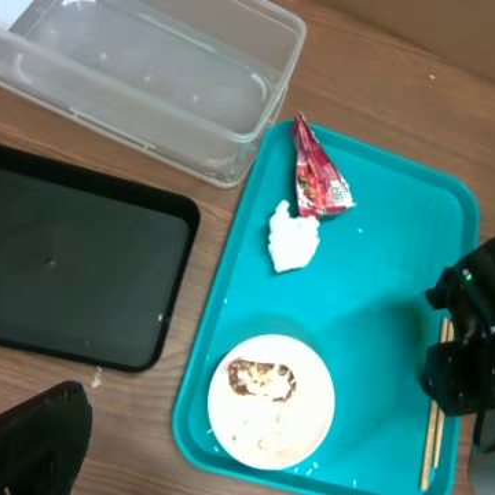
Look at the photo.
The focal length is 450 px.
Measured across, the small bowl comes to 0.127 m.
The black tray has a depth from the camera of 0.447 m.
